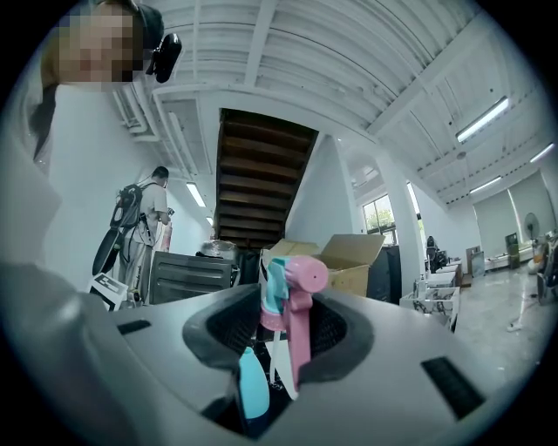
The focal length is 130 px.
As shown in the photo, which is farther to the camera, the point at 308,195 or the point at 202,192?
the point at 202,192

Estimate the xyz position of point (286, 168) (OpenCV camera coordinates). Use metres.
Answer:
(0.112, -0.784, 1.869)

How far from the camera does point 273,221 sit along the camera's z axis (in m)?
2.462

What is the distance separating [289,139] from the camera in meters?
1.562

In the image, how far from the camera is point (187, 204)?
10.751 feet

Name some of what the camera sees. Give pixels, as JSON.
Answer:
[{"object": "bottle", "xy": [251, 390]}]

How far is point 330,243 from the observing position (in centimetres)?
118.7

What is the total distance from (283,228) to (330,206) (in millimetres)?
1234

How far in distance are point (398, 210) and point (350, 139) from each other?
3.538 feet

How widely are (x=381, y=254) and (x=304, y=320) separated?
1.635m

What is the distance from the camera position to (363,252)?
808 mm

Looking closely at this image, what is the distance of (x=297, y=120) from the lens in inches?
49.94

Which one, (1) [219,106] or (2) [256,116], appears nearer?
(1) [219,106]

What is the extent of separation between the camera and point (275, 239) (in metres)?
2.629

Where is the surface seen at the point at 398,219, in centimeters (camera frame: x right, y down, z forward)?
(144.9, -2.6, 126.2)

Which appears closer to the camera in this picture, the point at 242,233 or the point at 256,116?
the point at 256,116

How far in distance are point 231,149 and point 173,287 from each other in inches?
64.08

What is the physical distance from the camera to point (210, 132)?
1380mm
